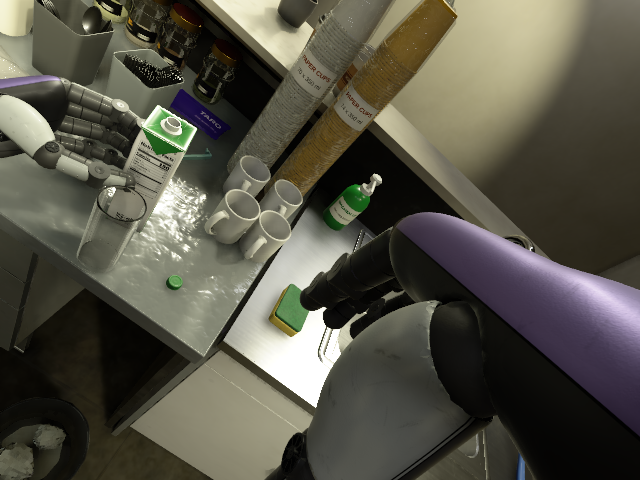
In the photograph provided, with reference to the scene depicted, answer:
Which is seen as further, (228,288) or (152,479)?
(152,479)

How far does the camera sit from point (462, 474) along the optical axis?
2.693 ft

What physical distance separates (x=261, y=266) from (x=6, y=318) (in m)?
0.686

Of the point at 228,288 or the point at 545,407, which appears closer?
the point at 545,407

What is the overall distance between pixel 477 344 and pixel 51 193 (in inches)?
28.26

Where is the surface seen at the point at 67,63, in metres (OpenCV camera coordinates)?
(-0.486, -0.340, 0.704)

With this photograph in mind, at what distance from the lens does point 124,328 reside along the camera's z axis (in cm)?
141.1

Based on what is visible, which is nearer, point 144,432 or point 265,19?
point 265,19

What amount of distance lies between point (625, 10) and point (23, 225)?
2.434 meters

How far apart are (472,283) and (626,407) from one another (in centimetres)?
5.8

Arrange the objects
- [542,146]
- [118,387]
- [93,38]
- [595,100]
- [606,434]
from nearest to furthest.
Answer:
[606,434] → [93,38] → [118,387] → [595,100] → [542,146]

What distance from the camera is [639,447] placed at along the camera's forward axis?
0.225 feet

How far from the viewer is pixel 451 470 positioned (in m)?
0.807

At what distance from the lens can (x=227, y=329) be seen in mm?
691

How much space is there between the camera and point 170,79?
0.741 m

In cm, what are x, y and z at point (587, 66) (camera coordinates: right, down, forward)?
(135.9, -88.2, 185.6)

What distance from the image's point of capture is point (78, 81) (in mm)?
757

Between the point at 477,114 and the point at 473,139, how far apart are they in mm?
148

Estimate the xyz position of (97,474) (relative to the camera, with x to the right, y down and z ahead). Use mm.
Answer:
(-688, 725, 1129)

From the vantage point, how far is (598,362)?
8.1 cm

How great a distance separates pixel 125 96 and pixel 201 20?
1.196 ft

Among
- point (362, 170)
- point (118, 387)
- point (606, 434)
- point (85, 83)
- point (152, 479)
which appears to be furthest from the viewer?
point (118, 387)

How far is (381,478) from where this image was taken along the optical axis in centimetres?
12.9
